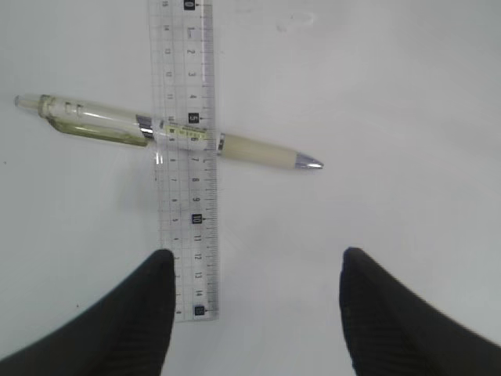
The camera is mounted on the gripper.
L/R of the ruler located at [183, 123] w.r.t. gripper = Left.
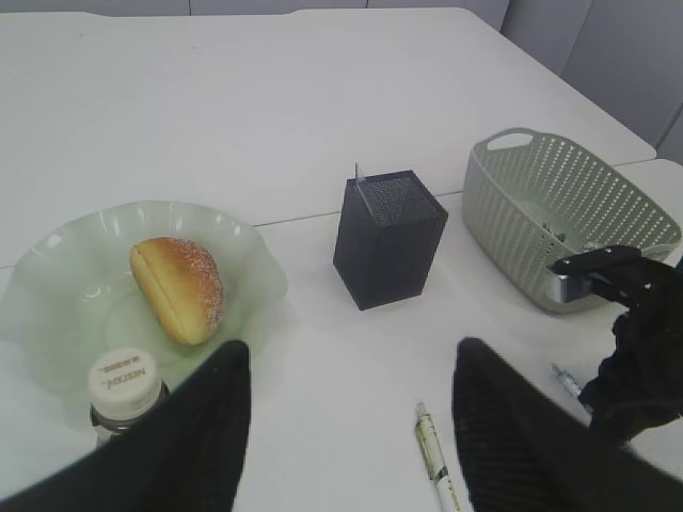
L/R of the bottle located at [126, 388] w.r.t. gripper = Left.
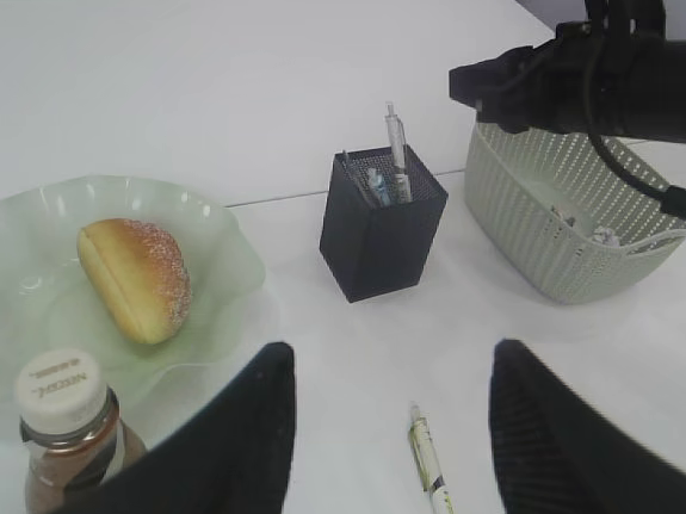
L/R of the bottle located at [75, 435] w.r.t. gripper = Left.
